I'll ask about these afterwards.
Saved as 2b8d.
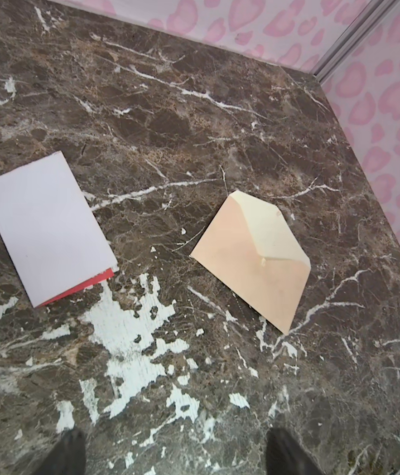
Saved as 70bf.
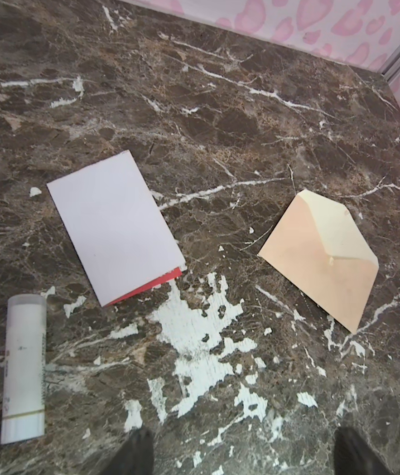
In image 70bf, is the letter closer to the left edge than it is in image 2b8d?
no
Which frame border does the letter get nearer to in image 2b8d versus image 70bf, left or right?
left
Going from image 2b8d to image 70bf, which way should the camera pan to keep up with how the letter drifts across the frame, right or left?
right
